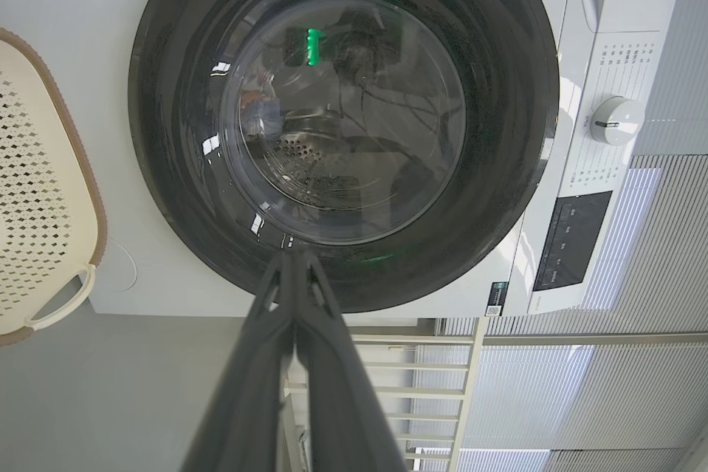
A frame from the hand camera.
how far is the knob from the camera along each axis (x right, y up, z backward)? give three numbers in millimetres.
334, 83, -367
